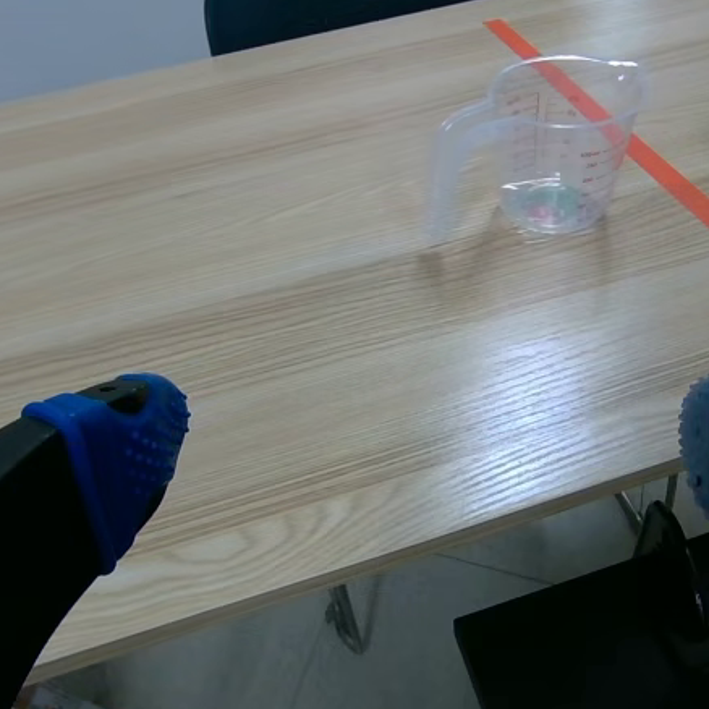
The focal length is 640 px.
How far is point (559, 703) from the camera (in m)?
0.445
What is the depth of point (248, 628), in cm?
100.9
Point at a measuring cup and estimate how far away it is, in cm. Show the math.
Location: (593, 106)
Edges: (528, 59), (543, 232)
Span in the image = √((543 - 528)² + (232 - 59)²) = 174 px
True span ≈ 11.1 cm
Distance = focal length · true span / span in the image = 640 · 11.1 / 174 = 40.8 cm
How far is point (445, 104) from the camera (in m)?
0.553
